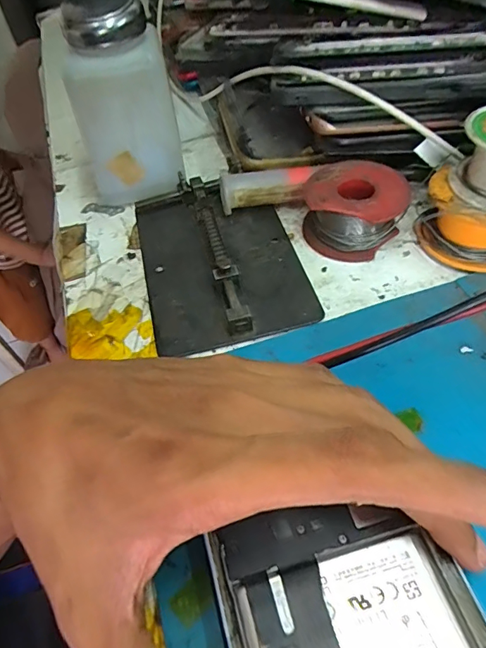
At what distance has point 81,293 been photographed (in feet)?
0.791

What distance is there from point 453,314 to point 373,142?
0.456 feet

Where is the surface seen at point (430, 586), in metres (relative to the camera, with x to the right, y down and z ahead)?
(0.056, 0.078, 0.141)

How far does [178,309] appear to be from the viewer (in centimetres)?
22.4

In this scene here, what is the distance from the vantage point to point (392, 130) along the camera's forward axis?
0.251 m

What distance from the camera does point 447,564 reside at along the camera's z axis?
14.5 cm

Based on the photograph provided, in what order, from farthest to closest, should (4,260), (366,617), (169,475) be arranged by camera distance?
(4,260) → (366,617) → (169,475)

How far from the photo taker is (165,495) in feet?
0.370

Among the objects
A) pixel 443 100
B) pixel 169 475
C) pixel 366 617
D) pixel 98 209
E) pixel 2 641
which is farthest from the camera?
pixel 2 641

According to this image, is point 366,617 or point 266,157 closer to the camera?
point 366,617

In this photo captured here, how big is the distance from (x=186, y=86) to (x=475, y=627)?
38.4 cm

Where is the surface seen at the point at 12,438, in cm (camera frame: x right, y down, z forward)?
(-7.2, 3.6, 14.5)

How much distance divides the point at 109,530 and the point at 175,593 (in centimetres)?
4.4

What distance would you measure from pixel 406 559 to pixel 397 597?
11mm

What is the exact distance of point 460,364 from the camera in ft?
0.643

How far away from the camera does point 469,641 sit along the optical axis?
0.434ft

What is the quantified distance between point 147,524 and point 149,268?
0.503 ft

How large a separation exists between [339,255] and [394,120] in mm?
81

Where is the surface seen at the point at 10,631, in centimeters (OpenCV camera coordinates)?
(-18.4, 24.3, 36.7)

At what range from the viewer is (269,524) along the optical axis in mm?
156

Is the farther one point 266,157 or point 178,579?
point 266,157

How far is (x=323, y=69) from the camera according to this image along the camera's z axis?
0.850 ft
